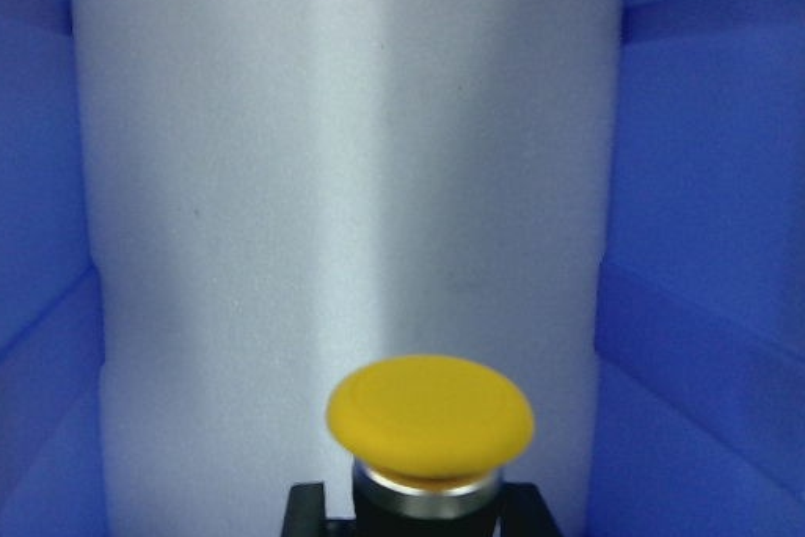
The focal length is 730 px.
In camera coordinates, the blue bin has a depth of 18.8 centimetres.
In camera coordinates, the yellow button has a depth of 14.5 centimetres.
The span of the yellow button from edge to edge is 4.1 centimetres.
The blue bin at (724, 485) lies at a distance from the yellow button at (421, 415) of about 9.6 centimetres.
